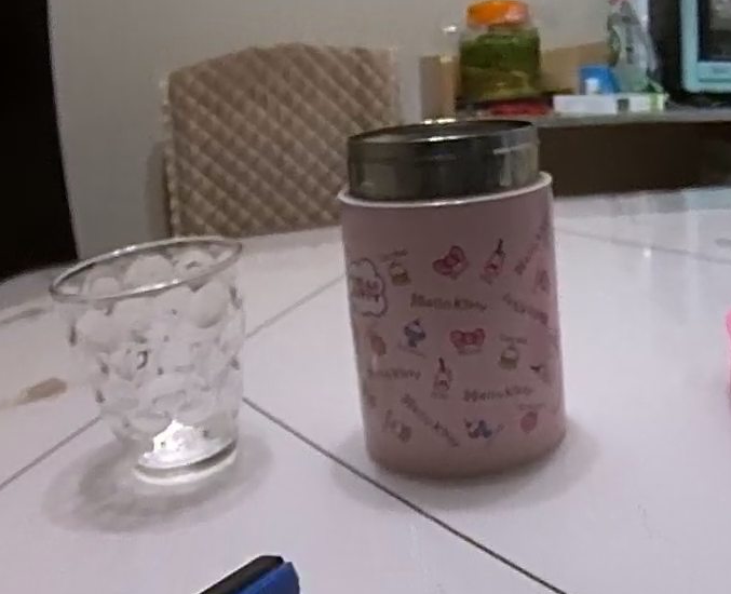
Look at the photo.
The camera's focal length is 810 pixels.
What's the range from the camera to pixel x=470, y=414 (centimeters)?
30.8cm
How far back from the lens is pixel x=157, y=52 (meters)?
1.545m
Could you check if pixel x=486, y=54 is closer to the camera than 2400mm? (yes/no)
yes
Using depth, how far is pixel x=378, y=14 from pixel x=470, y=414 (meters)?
1.359m
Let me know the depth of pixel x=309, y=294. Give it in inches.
23.7in
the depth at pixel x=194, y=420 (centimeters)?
34.0cm
